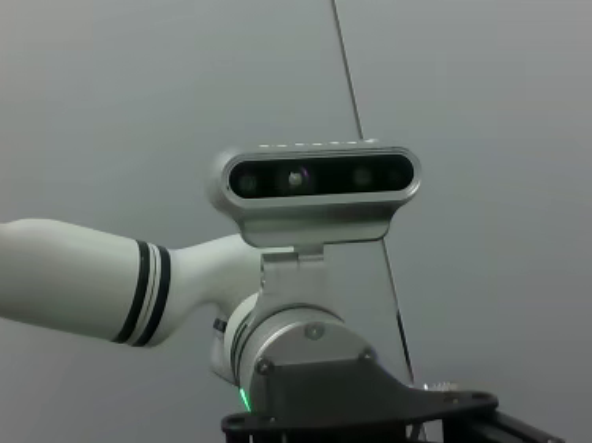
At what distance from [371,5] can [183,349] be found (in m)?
0.311

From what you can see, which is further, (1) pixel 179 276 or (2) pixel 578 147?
(2) pixel 578 147

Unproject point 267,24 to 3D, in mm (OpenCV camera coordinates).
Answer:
(-22, -152, 739)

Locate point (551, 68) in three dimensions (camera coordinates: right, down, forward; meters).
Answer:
(0.202, -0.121, 0.755)

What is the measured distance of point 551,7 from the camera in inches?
29.51

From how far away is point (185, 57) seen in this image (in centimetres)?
74.0

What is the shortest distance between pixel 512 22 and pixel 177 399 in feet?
1.319

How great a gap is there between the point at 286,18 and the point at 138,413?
0.338 metres

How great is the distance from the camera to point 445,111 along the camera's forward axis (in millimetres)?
755

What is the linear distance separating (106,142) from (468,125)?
28.4cm

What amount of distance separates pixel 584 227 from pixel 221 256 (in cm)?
38.0

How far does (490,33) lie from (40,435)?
481 mm

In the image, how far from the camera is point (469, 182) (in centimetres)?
76.3

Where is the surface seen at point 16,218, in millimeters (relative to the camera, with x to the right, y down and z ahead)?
(-219, -2, 755)

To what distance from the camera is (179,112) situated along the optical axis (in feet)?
2.446

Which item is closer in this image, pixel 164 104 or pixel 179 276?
pixel 179 276

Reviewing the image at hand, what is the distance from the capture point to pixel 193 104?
745mm

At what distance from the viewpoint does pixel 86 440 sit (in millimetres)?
778

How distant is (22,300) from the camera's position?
45.1 centimetres

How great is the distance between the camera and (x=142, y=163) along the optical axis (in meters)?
0.751

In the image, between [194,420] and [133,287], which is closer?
[133,287]
